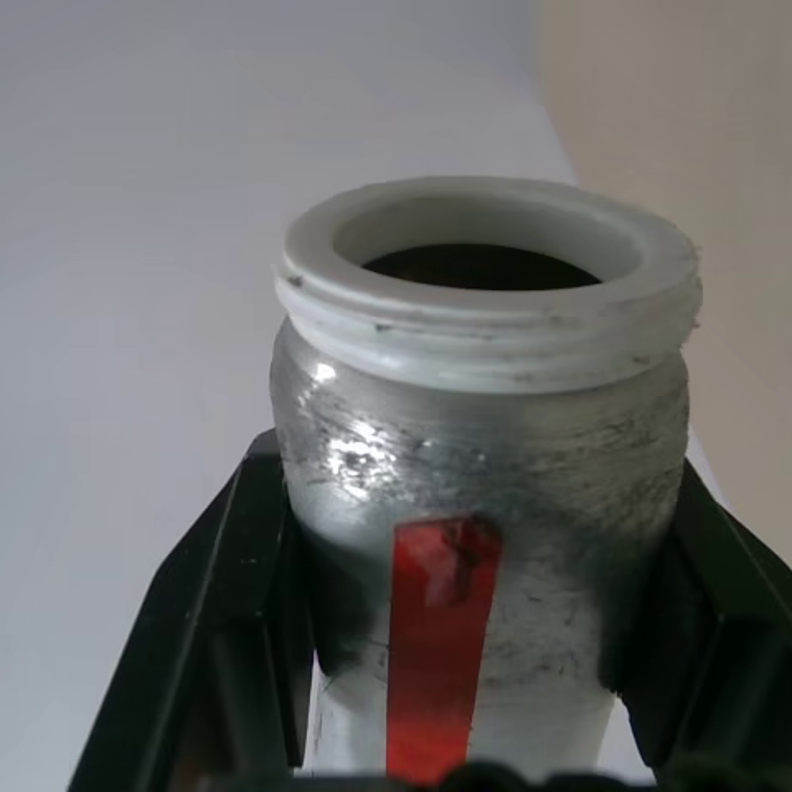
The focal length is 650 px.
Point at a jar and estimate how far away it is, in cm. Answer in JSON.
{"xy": [476, 462], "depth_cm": 5.7}
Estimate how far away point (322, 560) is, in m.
0.068
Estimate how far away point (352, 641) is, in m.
0.071
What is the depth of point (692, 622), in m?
0.064
